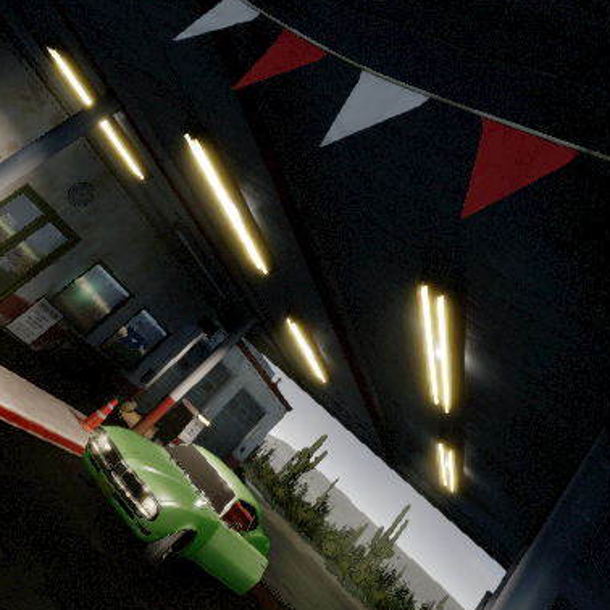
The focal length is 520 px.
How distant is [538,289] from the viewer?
350cm

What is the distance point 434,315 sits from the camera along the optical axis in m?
4.87

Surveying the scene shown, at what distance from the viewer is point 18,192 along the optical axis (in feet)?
36.6

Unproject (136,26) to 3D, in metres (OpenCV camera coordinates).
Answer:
(-1.78, -2.97, 5.38)

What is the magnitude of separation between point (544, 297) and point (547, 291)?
0.32 feet

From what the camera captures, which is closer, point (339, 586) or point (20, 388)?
point (20, 388)

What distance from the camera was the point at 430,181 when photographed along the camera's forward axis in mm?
3489

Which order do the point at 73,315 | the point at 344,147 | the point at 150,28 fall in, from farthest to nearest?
the point at 73,315, the point at 150,28, the point at 344,147

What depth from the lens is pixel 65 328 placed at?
1385 centimetres

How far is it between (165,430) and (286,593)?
243 inches

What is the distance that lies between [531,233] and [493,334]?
164 cm

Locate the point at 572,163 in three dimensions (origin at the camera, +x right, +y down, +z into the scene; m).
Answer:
(1.36, -0.72, 2.44)

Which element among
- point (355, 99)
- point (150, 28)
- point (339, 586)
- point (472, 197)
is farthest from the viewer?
point (339, 586)

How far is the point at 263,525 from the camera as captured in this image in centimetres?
2434

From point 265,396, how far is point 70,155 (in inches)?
621

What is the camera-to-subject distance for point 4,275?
12.0 m

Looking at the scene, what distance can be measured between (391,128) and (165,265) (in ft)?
40.6

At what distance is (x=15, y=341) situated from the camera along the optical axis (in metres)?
12.9

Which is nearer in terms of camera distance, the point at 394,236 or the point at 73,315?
the point at 394,236

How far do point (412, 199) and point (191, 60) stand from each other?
2.77 metres

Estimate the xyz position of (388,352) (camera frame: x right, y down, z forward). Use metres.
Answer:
(1.21, 0.64, 7.42)

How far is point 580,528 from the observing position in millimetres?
3497

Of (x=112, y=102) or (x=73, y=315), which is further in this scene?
(x=73, y=315)
